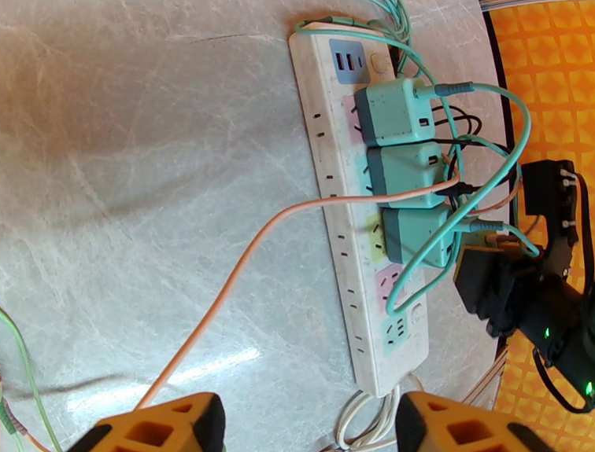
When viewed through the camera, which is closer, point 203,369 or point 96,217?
point 96,217

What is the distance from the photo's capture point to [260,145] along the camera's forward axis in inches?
8.13

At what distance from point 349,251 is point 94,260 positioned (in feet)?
0.533

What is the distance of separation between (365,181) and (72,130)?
0.186 metres

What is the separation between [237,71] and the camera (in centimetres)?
19.2

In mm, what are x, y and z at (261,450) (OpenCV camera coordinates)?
(-30, 181, 221)

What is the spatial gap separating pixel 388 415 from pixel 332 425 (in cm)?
7.6

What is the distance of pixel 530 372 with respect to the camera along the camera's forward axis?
1.677 feet

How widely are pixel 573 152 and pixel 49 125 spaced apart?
2.245 ft

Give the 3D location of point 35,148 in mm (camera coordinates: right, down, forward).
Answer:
(-139, -43, 127)

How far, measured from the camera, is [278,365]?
0.742 ft

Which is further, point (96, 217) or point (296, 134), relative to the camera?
point (296, 134)

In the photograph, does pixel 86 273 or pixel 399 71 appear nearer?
pixel 86 273

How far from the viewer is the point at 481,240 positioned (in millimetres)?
263

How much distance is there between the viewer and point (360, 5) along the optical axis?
0.249 meters

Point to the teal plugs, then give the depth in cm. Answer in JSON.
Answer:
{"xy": [405, 172], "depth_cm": 19.8}

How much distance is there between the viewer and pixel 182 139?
0.582ft

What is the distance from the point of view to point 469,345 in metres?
0.422
